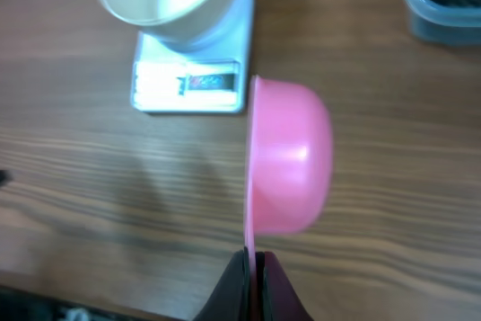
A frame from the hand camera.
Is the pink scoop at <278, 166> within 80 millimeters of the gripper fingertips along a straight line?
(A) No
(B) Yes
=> B
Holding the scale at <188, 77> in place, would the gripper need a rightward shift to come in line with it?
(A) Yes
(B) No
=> B
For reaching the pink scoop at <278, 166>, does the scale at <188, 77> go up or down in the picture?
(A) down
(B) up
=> A
